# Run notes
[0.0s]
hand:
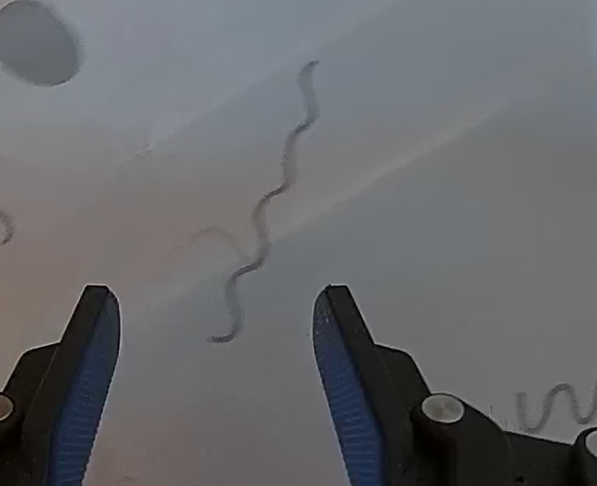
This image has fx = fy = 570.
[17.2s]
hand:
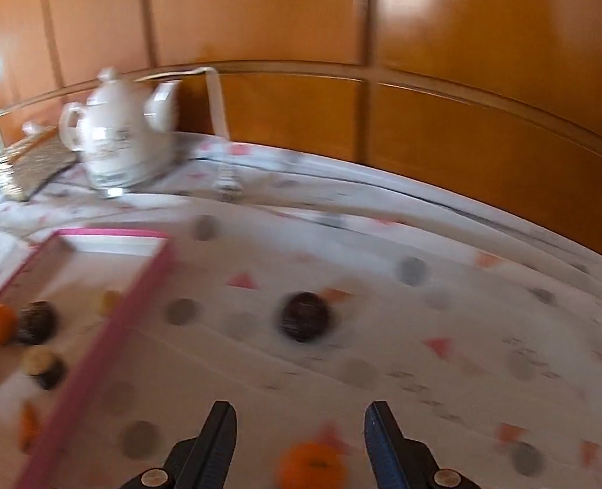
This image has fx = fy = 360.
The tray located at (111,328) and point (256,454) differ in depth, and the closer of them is point (256,454).
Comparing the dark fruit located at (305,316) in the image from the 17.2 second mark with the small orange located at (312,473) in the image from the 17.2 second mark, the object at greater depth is the dark fruit.
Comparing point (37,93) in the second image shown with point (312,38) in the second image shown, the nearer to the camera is point (312,38) in the second image shown.
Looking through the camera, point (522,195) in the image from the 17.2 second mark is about 373mm away.
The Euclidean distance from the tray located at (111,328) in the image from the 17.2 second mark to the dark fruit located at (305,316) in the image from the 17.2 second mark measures 156mm.
